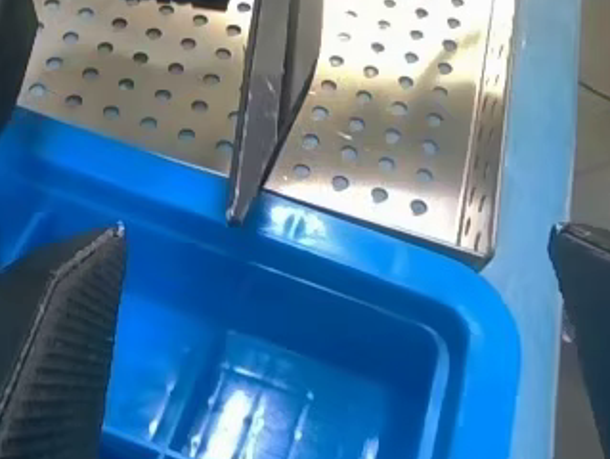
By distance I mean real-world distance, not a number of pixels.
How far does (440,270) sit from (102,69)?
0.165m

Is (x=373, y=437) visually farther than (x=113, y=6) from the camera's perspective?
No

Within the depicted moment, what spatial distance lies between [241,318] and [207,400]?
0.082 feet

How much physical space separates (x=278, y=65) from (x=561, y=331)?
0.486 feet

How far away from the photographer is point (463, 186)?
27.6 cm

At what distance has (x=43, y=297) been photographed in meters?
0.077

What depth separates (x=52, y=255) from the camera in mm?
87

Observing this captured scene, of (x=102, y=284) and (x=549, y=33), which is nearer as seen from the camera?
(x=102, y=284)

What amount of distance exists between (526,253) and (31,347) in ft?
0.747

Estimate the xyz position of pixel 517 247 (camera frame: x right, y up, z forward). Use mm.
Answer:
(76, -7, 273)

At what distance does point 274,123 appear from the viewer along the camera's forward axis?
0.164 metres

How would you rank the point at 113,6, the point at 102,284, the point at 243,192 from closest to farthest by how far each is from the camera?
the point at 102,284
the point at 243,192
the point at 113,6

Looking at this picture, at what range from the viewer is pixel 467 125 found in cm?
29.5

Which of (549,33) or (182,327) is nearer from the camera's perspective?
(182,327)

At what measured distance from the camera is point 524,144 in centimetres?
30.1

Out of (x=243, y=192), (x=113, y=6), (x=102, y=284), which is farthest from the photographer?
(x=113, y=6)

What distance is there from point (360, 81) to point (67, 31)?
121 mm

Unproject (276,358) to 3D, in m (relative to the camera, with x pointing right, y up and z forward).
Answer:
(-0.009, -0.038, 0.219)

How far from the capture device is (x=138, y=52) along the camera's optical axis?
0.294 meters

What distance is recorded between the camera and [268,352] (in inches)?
8.65

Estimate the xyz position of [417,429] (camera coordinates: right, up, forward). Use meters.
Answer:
(0.027, -0.049, 0.186)

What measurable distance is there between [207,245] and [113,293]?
10.0cm

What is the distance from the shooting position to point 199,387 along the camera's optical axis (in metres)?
0.210
